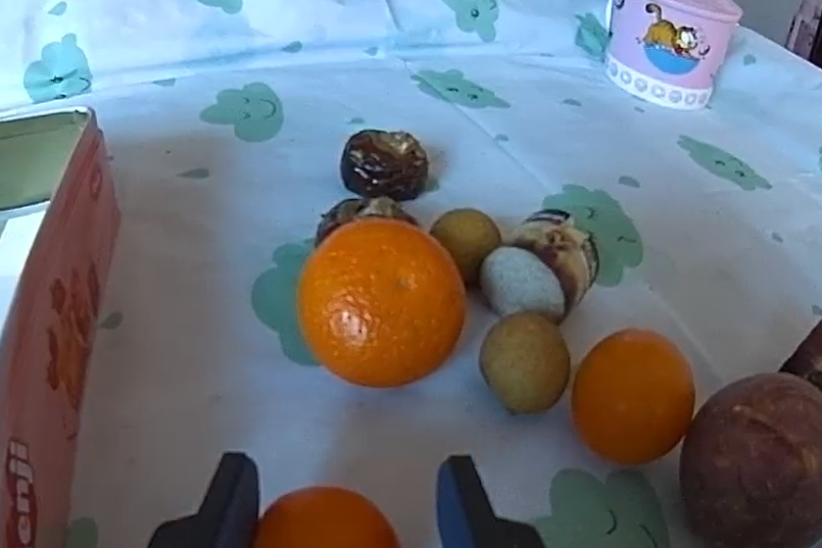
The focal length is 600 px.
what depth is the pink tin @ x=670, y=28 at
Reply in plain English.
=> Maybe 32.0 centimetres.
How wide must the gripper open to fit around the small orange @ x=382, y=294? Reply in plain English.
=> 4.5 centimetres or so.
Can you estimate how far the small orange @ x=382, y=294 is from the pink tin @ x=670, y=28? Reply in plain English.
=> approx 32.5 centimetres
